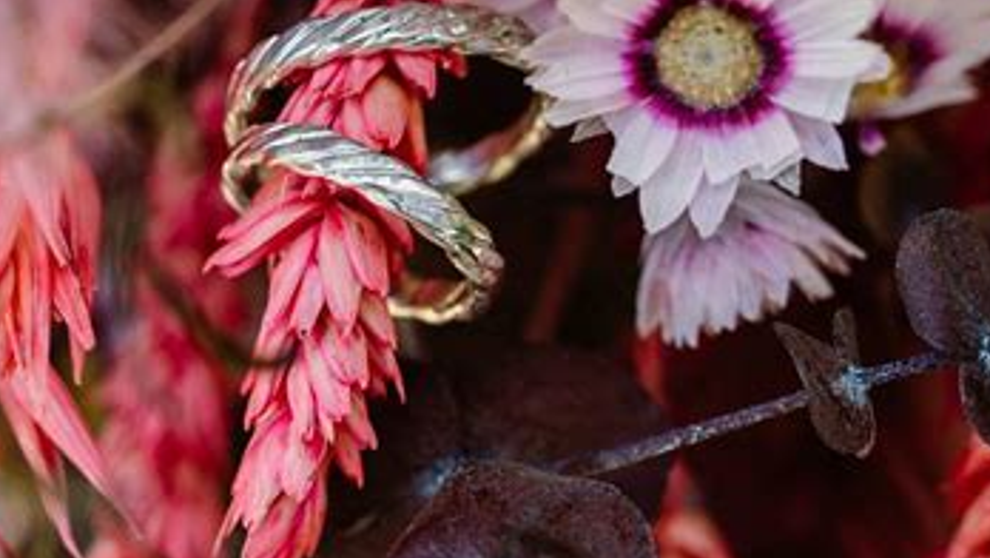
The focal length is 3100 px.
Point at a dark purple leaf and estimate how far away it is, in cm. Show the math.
Position in the image: (519, 542)
Endpoints: (388, 556), (647, 528)
Span in pixels = sqrt((647 - 388)^2 + (556 - 528)^2) = 261 px
Physical span: about 1.7 cm
Depth = focal length * physical span / span in pixels = 3100 * 1.7 / 261 = 20.2 cm
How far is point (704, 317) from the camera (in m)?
0.218
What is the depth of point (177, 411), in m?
0.228
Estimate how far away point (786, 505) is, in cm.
25.6
